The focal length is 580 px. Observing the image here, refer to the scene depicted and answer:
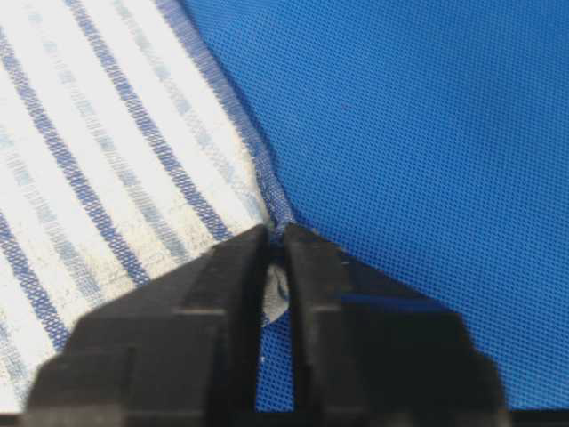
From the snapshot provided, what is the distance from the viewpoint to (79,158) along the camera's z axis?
0.561 ft

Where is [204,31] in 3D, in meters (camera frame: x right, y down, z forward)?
(-0.024, -0.060, 0.182)

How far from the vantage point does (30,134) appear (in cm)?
17.2

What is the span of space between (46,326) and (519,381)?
13.1cm

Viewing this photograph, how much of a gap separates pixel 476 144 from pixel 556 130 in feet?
0.08

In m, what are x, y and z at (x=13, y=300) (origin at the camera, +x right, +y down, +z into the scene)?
(-0.076, 0.022, 0.163)

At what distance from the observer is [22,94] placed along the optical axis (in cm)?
17.4

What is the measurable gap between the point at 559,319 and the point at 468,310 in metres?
0.02

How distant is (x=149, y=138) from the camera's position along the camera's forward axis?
17.3 centimetres

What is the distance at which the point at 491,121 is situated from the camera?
0.17 m

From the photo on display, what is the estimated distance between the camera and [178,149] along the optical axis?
0.17m

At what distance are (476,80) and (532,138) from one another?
24 millimetres

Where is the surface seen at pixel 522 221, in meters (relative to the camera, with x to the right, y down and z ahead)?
(0.067, 0.000, 0.161)

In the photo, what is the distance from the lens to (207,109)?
0.17m

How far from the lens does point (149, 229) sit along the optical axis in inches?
6.60

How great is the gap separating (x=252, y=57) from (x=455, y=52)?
0.200 ft

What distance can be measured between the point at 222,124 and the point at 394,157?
0.169 feet

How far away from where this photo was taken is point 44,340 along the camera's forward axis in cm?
16.2
